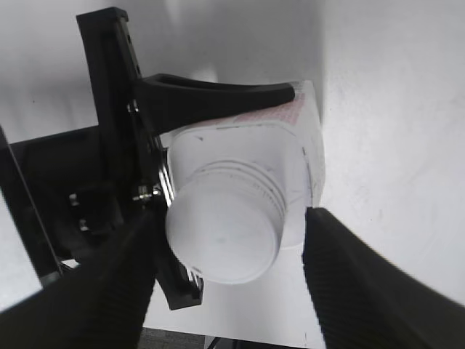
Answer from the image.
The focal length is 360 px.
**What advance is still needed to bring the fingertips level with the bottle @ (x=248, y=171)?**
1.7 centimetres

